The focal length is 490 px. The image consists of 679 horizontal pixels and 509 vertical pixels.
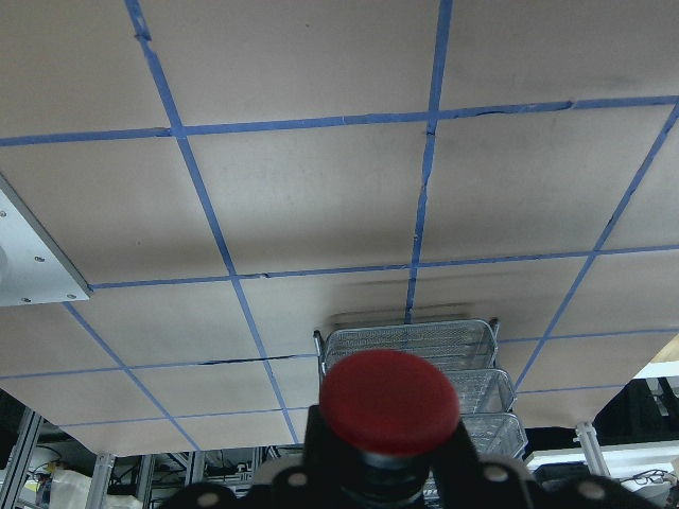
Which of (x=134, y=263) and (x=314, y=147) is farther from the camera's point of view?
(x=134, y=263)

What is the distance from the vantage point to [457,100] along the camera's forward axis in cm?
45.4

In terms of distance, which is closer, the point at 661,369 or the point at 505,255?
the point at 505,255

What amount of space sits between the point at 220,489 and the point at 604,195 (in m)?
0.57

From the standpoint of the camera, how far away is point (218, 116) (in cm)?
45.4

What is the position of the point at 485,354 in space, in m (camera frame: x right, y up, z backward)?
(0.231, -0.159, -0.797)

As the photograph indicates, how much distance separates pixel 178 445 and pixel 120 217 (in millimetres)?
812

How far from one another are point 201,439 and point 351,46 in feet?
3.33

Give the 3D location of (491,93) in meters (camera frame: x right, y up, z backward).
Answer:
(0.137, 0.149, -0.451)

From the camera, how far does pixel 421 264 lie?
652 millimetres

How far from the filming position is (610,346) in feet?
2.87

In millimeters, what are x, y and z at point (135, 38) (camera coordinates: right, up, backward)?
(-166, 174, -392)

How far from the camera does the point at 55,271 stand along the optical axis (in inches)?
23.92

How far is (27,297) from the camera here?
647mm

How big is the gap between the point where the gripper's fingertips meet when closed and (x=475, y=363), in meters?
0.71

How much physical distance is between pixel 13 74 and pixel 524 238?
0.56m

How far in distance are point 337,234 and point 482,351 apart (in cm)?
35.7

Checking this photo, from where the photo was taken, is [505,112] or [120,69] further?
[505,112]

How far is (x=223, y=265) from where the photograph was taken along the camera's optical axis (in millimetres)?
632

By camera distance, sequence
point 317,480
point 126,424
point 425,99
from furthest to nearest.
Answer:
point 126,424, point 425,99, point 317,480

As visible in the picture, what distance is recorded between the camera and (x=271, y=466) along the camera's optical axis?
0.12 metres

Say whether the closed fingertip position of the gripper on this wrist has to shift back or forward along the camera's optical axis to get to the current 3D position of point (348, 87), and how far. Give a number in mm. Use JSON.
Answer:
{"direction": "forward", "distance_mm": 277}

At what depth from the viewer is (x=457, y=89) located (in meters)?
0.45

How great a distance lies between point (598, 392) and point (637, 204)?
0.62 meters

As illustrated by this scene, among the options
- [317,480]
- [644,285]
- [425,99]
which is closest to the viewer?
[317,480]

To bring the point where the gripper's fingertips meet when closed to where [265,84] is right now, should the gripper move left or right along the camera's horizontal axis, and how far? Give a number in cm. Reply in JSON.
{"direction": "left", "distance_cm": 8.0}

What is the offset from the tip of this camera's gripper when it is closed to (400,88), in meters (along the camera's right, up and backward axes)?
(0.040, 0.208, -0.281)
